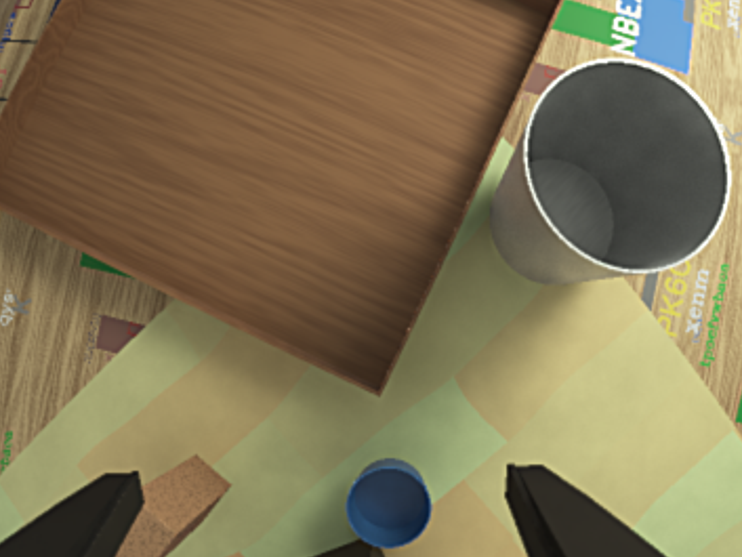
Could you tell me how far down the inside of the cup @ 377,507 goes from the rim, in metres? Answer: 0.03
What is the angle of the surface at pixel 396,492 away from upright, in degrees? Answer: 90
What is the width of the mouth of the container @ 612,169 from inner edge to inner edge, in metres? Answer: 0.09
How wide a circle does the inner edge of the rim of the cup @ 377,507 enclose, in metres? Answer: 0.05
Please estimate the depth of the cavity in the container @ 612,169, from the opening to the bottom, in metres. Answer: 0.16
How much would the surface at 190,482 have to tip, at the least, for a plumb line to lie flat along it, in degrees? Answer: 0
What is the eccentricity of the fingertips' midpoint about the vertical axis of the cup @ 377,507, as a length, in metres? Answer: 0.08
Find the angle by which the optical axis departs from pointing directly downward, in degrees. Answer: 5
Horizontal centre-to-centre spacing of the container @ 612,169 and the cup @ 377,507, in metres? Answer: 0.21
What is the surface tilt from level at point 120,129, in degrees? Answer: 0
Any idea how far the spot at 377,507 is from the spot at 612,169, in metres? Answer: 0.26
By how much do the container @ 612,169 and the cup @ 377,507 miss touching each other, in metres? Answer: 0.14
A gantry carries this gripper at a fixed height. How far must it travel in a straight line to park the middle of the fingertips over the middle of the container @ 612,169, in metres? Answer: 0.16
